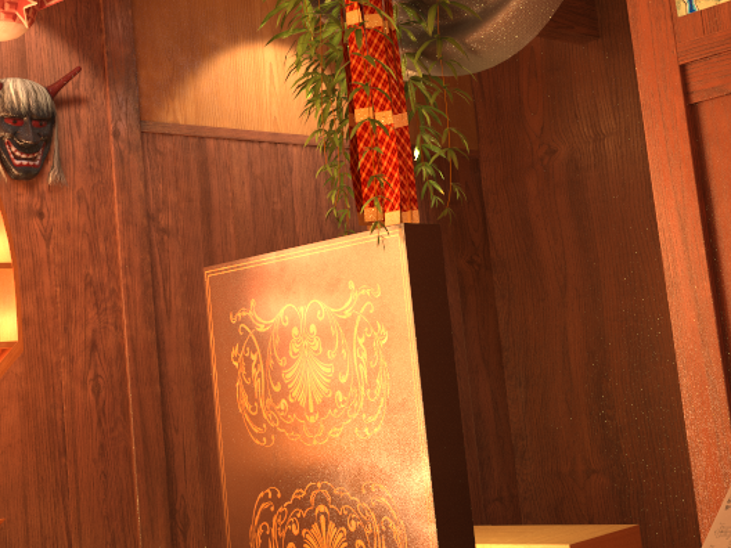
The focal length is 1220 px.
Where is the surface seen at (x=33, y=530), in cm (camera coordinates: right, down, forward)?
(-106, 82, 426)

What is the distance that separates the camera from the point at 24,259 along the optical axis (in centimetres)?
436

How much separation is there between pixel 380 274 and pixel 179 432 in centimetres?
165

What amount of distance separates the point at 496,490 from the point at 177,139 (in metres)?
2.23

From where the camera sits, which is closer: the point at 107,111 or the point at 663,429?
the point at 107,111

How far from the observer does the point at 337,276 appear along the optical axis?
341 cm

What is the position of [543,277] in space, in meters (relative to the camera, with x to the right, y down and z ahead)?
(0.83, 0.02, 5.73)

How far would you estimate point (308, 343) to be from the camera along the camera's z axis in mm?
3479

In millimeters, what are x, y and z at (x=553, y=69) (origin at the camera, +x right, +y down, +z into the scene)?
(876, -960, 5665)

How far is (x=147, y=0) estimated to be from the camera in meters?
4.82

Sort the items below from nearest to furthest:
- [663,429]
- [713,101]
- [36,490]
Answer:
[713,101]
[36,490]
[663,429]

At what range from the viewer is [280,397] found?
11.7 feet

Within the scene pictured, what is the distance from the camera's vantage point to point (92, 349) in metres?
4.49

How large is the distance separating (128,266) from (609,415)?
7.30ft

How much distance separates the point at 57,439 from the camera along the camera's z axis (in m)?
4.36

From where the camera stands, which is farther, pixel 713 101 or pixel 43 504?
pixel 43 504

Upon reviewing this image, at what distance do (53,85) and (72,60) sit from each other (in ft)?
0.59

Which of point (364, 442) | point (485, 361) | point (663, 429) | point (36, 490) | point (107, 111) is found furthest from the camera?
point (485, 361)

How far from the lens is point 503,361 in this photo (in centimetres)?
592

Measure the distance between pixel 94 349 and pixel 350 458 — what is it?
1454 millimetres

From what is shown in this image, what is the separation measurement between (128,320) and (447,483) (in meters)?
1.76

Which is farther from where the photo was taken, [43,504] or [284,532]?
[43,504]

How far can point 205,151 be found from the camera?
4.92 metres
